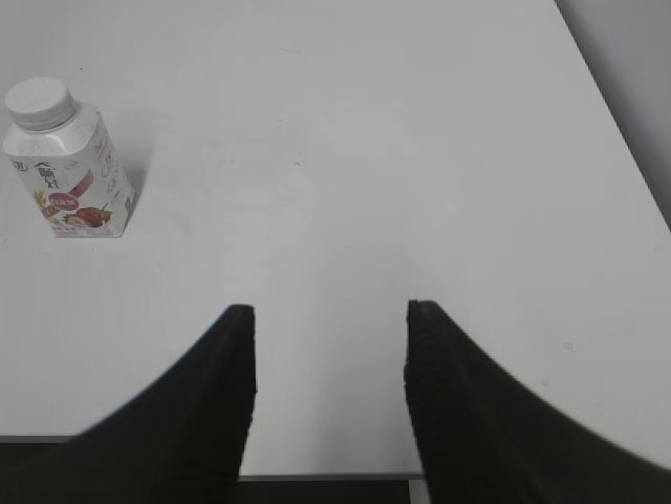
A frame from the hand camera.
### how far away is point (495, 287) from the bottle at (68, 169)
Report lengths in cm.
32.1 cm or so.

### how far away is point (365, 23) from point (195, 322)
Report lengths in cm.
41.5 cm or so.

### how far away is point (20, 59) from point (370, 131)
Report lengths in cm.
39.2 cm or so.

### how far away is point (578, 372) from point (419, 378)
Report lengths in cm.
30.1 cm or so.

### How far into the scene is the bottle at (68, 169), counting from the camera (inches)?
About 14.0 in.

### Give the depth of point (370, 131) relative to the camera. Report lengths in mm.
Roughly 502 mm.

